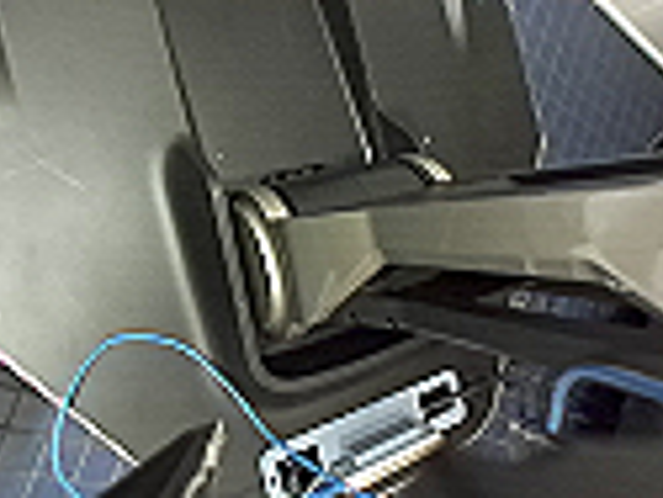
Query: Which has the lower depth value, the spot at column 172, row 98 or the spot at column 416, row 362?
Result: the spot at column 172, row 98
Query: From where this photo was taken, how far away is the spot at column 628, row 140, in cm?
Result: ~117.8 centimeters
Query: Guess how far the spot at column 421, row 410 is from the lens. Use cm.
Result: ~48.8 centimeters
